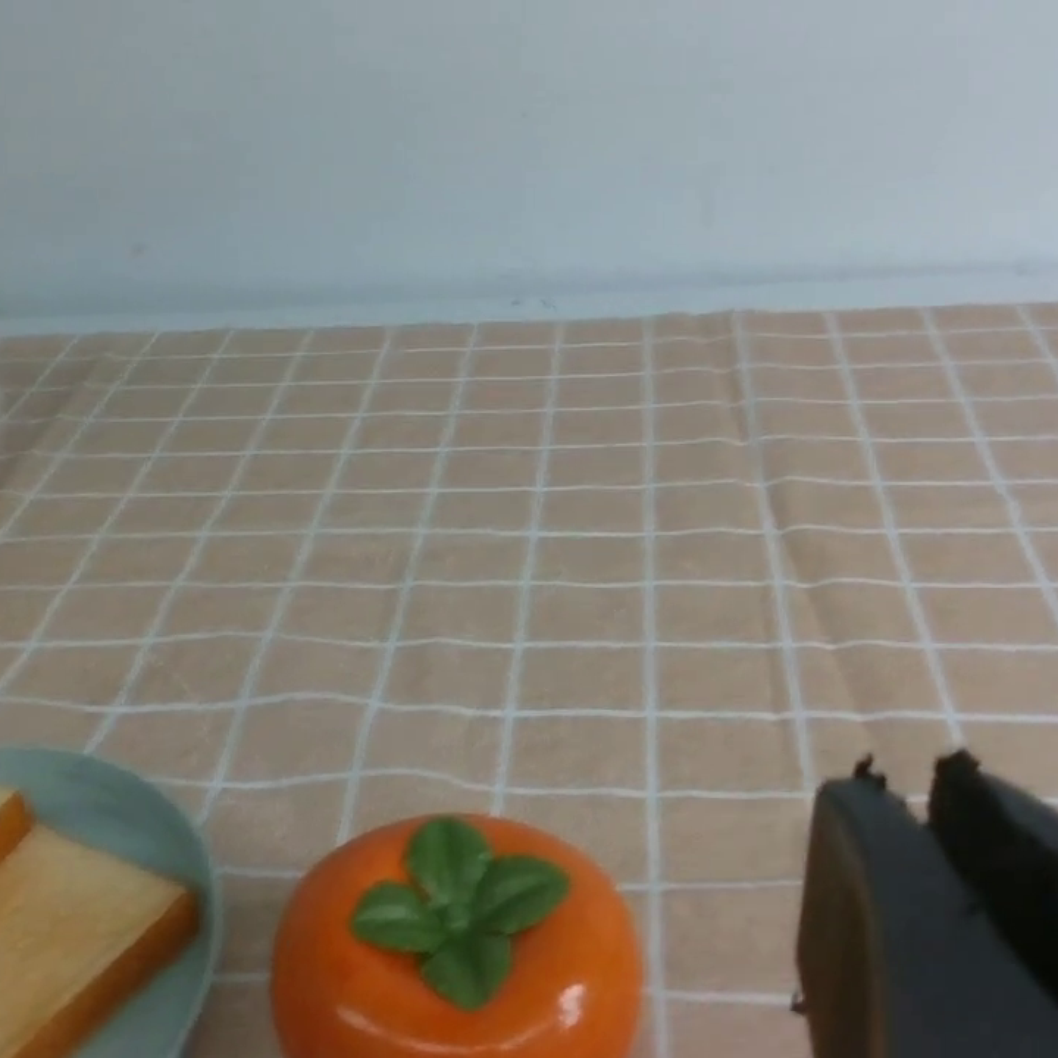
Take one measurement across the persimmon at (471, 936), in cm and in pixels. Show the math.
Physical size ≈ 8.4 cm
Endpoints: (276, 936), (637, 936)
Size in the image = 637 − 276 = 361 px
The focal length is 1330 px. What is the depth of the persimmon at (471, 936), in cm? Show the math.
Depth = focal length × physical size / size in the image = 1330 × 8.4 / 361 = 30.9 cm
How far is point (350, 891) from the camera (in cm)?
31.8
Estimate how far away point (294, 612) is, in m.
0.526
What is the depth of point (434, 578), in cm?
53.8
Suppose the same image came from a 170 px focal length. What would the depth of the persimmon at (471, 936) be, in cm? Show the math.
Depth = focal length × physical size / size in the image = 170 × 8.4 / 361 = 4.0 cm
